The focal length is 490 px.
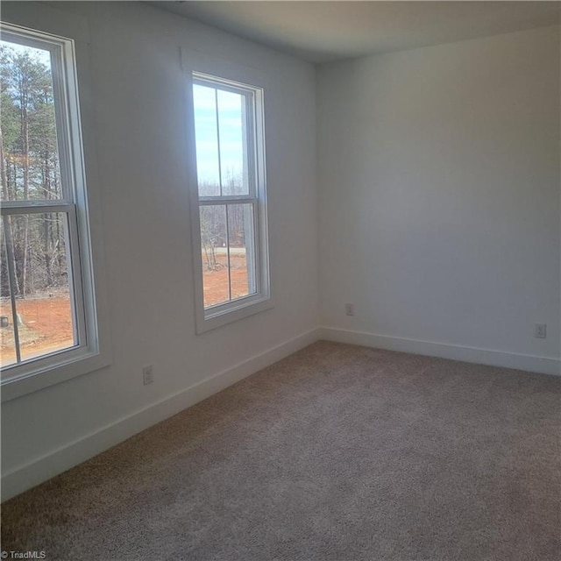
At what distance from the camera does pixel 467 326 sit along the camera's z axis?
159 inches

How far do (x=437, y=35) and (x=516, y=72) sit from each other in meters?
0.64

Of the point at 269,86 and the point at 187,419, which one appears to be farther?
the point at 269,86

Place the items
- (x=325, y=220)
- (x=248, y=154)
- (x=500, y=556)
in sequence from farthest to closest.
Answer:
(x=325, y=220) → (x=248, y=154) → (x=500, y=556)

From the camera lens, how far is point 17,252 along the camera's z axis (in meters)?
2.36

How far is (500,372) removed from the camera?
3.80m

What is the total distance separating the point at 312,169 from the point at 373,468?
281cm

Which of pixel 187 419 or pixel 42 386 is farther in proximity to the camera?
pixel 187 419

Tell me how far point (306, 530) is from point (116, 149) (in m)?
2.15

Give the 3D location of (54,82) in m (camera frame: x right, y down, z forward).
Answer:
(-1.13, -0.99, 2.46)

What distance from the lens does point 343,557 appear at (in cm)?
194

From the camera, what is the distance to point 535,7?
3.03m

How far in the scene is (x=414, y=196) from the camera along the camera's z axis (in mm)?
4129

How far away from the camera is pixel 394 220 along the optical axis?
4250 millimetres

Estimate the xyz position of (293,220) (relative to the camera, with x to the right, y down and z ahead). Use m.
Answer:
(0.11, -0.53, 4.31)

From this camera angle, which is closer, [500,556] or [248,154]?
[500,556]

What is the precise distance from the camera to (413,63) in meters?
3.95

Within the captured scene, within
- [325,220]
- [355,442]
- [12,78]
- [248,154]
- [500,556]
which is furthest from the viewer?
[325,220]

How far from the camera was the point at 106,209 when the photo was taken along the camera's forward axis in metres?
2.68

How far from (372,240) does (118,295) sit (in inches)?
94.7

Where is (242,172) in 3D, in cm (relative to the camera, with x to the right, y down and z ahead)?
(-29, -83, 379)

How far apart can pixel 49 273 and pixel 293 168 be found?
236cm

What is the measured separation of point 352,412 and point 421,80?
2.66 meters
